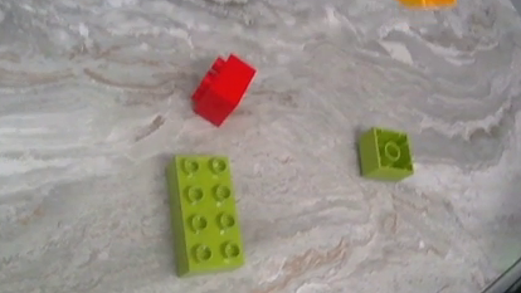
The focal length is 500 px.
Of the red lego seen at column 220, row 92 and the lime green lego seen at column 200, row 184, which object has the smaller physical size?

red lego

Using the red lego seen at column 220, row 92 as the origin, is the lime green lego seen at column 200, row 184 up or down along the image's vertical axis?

down

